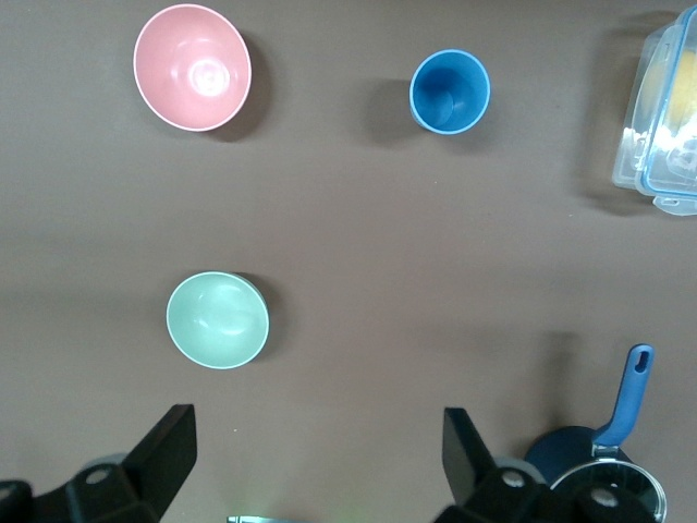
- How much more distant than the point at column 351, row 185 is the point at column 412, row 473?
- approx. 102 millimeters
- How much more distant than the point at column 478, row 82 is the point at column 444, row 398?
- approx. 177 millimeters
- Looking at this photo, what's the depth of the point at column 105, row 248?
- approx. 582 millimeters
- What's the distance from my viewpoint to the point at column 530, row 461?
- approx. 635 millimeters
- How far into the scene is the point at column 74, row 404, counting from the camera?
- approx. 638 millimeters
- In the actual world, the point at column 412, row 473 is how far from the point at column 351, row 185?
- approx. 456 millimeters
